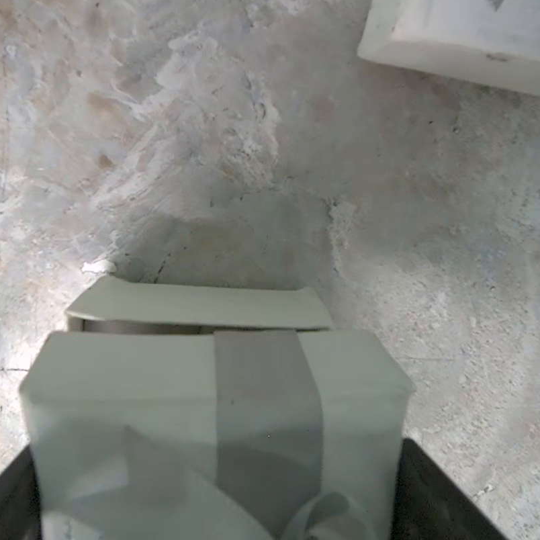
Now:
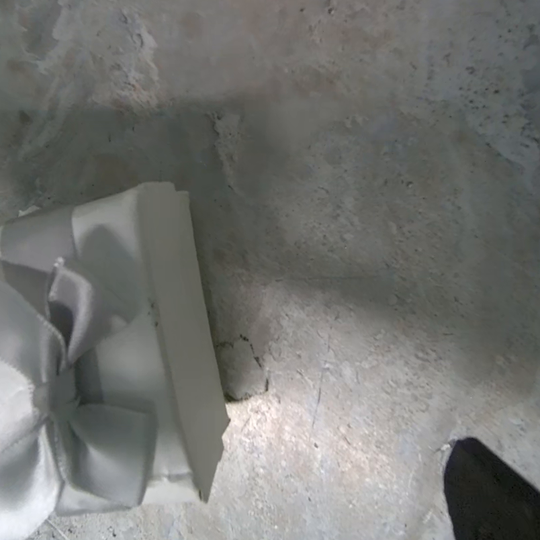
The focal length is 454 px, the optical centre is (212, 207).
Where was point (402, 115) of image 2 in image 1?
[497, 231]
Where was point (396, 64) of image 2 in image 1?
[501, 188]
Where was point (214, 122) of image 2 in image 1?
[329, 207]
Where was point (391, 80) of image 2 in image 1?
[494, 200]
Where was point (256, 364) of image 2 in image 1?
hidden
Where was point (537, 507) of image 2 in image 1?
on the gripper
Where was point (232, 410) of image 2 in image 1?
hidden
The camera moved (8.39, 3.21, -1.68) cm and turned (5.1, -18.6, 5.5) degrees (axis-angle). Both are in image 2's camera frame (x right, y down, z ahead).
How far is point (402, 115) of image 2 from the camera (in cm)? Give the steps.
Match in image 1: (497, 231)
Lens distortion: small, but non-square pixels can throw off triangulation
Estimated depth ≈ 12.8 cm
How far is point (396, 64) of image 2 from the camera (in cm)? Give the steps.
Match in image 1: (501, 188)
Lens distortion: small, but non-square pixels can throw off triangulation
Estimated depth ≈ 12.7 cm
